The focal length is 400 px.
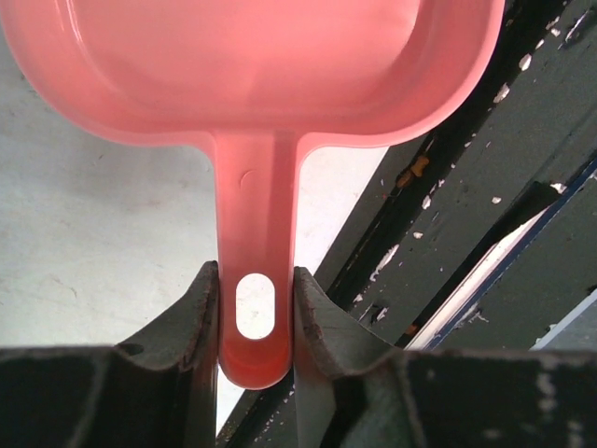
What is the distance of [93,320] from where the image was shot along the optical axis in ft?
0.682

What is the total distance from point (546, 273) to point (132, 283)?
8.50 inches

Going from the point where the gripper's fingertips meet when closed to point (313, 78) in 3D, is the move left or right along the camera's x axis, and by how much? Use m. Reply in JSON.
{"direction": "right", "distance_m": 0.018}

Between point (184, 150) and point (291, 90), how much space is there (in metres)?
0.055

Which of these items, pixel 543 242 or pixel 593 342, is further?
pixel 593 342

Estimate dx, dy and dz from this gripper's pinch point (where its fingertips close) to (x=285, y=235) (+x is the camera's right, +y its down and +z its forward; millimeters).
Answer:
(9, -15, -22)

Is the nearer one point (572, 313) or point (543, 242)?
point (543, 242)

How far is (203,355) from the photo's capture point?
7.8 centimetres

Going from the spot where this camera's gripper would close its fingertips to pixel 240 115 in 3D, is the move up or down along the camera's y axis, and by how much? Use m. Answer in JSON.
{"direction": "up", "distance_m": 0.055}

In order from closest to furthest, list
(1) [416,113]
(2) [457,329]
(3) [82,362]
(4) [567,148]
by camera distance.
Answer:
(3) [82,362]
(1) [416,113]
(4) [567,148]
(2) [457,329]

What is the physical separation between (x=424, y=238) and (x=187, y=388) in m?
0.164

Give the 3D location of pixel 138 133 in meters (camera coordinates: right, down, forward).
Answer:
(-0.046, -0.026, 0.113)

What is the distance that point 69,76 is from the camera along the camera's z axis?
117mm

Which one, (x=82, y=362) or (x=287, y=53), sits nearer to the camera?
(x=82, y=362)

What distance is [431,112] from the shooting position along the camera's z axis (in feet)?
0.398

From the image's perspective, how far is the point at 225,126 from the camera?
124 mm

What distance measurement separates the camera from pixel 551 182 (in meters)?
0.194

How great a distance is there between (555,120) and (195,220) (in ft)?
0.532

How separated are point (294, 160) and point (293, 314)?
4.9 centimetres

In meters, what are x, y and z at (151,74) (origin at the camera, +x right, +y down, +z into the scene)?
(-0.050, -0.051, 0.133)

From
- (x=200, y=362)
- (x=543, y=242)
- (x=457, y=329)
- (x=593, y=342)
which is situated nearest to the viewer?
(x=200, y=362)

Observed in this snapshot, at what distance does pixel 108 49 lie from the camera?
0.419ft

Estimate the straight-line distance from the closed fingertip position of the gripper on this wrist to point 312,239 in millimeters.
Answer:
53

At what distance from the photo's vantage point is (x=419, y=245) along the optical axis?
0.672 ft

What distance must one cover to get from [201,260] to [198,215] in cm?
2.6

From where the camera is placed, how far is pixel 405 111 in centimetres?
12.8

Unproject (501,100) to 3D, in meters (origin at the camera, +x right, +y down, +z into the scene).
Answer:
(0.082, -0.050, 0.169)
